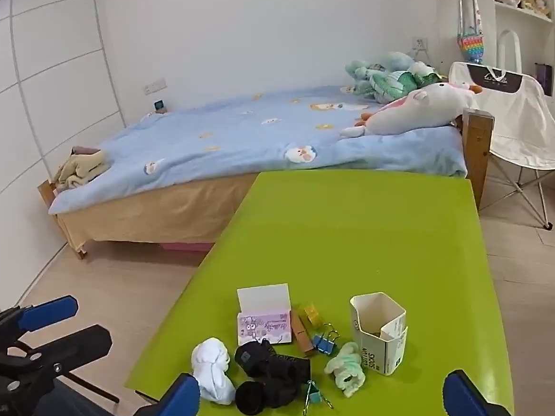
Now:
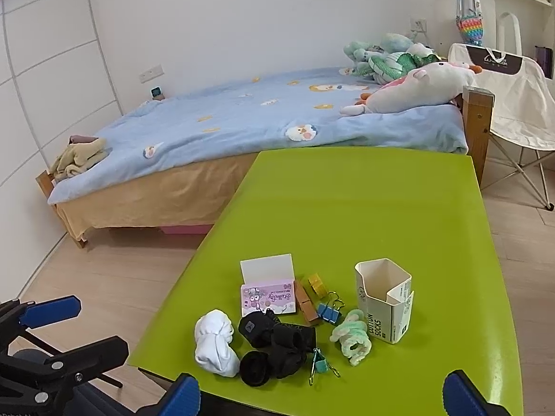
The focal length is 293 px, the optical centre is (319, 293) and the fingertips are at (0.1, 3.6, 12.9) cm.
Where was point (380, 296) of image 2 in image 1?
[374, 332]
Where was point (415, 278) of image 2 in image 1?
[410, 311]
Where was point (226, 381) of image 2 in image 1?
[222, 409]
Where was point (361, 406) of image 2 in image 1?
out of view
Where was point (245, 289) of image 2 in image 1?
[242, 318]
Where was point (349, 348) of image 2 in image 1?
[343, 381]
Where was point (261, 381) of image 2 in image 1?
[256, 410]
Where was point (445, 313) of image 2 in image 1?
[438, 344]
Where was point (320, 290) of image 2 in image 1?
[315, 320]
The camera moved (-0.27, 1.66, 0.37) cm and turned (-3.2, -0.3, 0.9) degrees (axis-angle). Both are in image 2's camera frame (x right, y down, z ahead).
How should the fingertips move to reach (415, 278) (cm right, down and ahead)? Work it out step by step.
Match in image 1: (410, 311)
Lens distortion: too large to triangulate
Depth by eye ≈ 34.6 cm
Right of the camera ≈ 11.8 cm
Down from the camera ≈ -1.9 cm
Offset = (right, down, depth) - fingertips = (11.8, -1.9, 34.6) - (0.1, 3.6, 12.9) = (11.7, -5.5, 21.7) cm
Is that point where the fingertips would close? no
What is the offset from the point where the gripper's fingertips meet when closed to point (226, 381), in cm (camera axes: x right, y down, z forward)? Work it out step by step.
Match in image 1: (222, 409)
Lens distortion: too large to triangulate
Depth by eye ≈ 28.5 cm
Right of the camera ≈ -9.7 cm
Down from the camera ≈ 9.2 cm
Offset = (right, down, depth) - fingertips = (-9.7, 9.2, 28.5) - (0.1, 3.6, 12.9) = (-9.8, 5.6, 15.6) cm
Is that point where the fingertips would close? no
